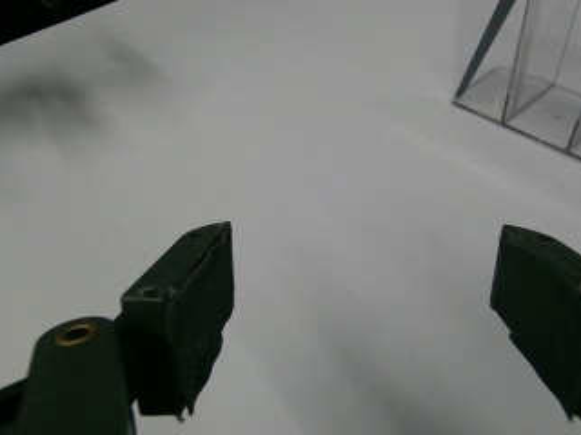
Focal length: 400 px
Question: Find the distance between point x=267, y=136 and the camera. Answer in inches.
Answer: Roughly 10.8 in.

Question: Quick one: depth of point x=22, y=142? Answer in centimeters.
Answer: Approximately 34.3 cm.

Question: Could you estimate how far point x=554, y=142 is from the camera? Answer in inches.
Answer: That's 8.2 in.

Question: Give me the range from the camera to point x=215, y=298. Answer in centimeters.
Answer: I'd say 8.7 cm.

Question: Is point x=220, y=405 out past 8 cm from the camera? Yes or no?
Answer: Yes

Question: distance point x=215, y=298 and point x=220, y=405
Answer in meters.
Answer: That's roughly 0.098 m.

